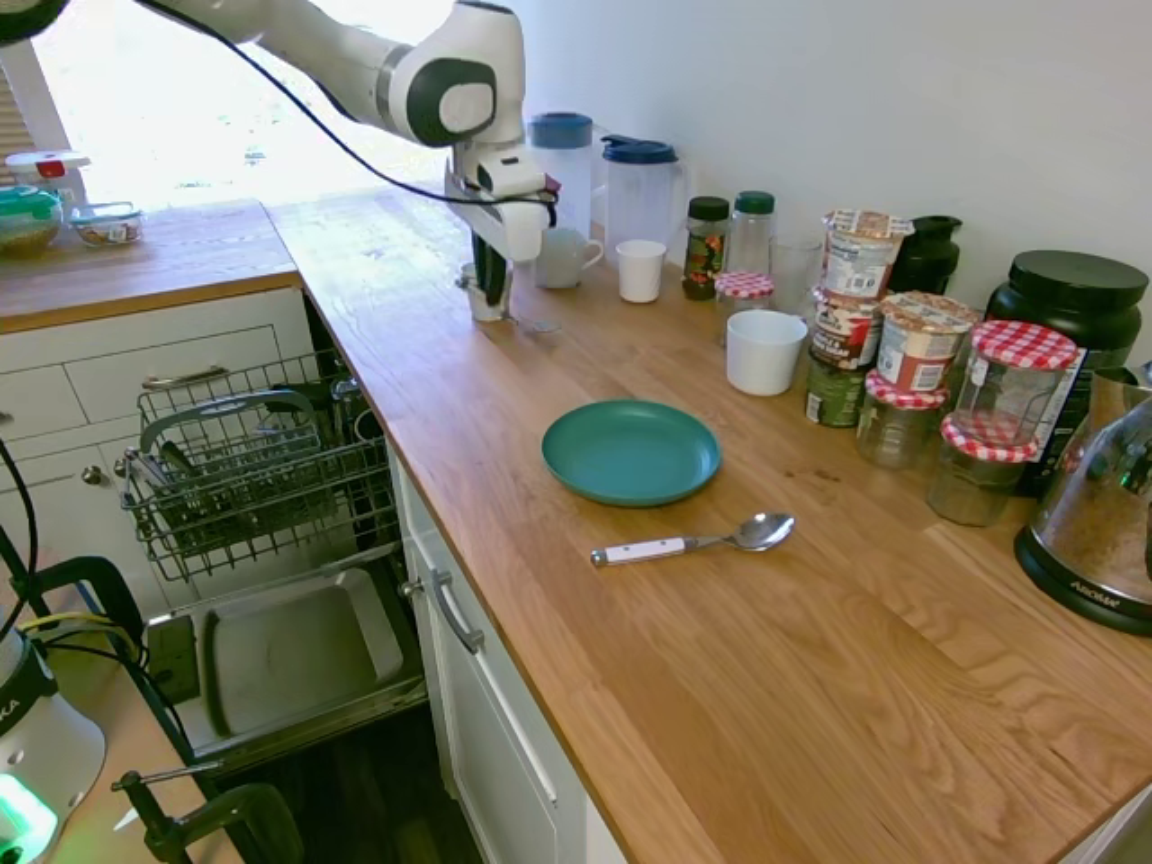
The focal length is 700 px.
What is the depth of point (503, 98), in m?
0.74
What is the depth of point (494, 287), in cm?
91.0
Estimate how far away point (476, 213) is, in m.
0.86
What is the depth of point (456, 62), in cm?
67.5
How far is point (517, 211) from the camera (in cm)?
77.5
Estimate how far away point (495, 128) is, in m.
0.76
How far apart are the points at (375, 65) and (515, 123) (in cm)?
15.8
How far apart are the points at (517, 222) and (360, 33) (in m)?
0.24
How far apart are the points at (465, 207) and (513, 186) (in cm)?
14.2
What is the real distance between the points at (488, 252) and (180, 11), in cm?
42.5
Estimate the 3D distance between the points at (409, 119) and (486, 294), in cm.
28.7
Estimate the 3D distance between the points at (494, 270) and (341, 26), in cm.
30.6
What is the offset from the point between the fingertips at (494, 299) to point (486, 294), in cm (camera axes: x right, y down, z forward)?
-0.9, -0.6, -0.6
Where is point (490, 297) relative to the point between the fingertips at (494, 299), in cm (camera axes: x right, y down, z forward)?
-0.2, 0.2, -2.1
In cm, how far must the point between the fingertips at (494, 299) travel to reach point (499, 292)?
2.3
